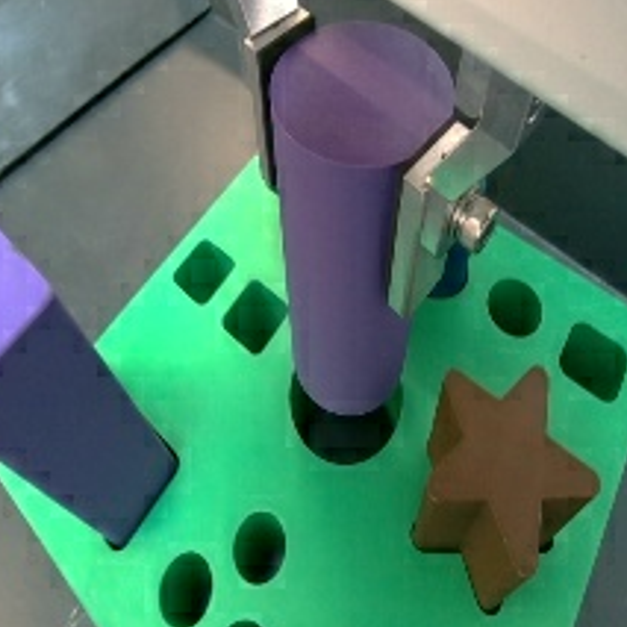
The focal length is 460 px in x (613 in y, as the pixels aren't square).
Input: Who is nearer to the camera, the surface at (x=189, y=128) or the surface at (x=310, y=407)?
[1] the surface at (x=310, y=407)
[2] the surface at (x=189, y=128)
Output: 1
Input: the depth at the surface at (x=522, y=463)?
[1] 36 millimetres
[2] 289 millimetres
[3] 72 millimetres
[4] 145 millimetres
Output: 4
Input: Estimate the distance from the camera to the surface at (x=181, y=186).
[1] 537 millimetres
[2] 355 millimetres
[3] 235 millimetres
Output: 2
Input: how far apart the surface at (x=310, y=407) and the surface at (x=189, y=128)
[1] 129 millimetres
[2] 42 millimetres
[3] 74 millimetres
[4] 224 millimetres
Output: 4
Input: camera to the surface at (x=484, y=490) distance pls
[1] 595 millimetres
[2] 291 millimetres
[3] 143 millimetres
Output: 3
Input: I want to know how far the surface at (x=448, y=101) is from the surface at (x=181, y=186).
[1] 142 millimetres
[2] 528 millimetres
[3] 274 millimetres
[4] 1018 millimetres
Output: 3
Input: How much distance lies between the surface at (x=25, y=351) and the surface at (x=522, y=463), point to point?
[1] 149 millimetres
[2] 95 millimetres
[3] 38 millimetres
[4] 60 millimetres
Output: 1
